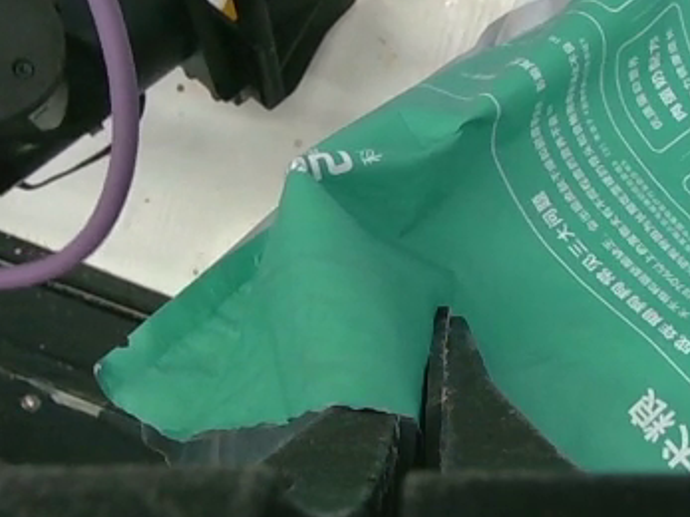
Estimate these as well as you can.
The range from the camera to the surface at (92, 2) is 26 cm.
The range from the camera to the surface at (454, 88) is 16 cm.
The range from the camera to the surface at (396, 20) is 44 cm.
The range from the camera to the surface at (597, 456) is 15 cm.
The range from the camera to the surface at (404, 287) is 14 cm.
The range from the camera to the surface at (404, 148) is 15 cm.
